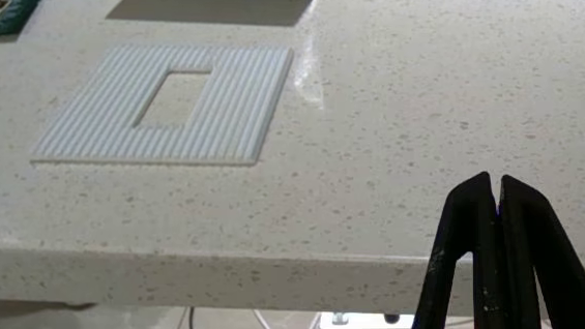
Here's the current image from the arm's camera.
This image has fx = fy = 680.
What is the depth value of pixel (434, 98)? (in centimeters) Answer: 42.8
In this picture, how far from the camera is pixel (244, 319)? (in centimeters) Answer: 141.3
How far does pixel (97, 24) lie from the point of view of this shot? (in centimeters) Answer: 55.8
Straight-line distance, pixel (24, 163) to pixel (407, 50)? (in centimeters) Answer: 25.0
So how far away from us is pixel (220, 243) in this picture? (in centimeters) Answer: 34.3
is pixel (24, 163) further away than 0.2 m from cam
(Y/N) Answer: Y
